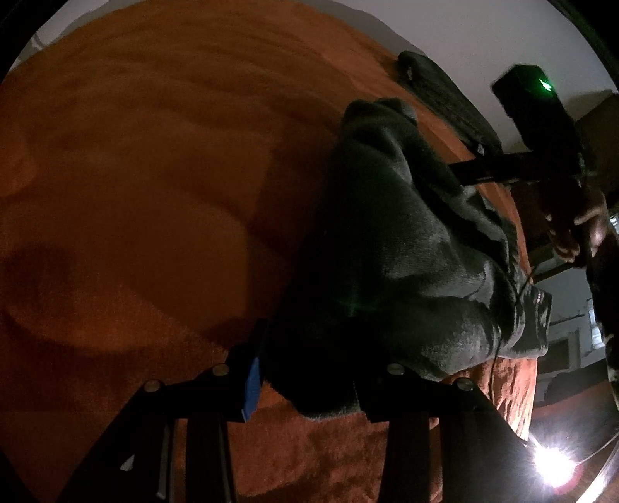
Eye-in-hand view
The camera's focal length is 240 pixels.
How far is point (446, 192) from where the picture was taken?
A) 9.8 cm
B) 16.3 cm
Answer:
B
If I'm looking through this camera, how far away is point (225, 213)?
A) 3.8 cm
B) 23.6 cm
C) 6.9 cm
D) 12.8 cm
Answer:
D
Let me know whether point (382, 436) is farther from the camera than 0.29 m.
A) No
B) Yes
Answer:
A
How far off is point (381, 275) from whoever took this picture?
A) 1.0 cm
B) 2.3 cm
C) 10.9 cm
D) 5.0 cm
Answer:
C
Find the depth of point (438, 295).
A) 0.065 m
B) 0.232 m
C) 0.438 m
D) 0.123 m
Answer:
D
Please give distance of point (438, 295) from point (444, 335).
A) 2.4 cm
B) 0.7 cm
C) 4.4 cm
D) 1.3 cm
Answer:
A
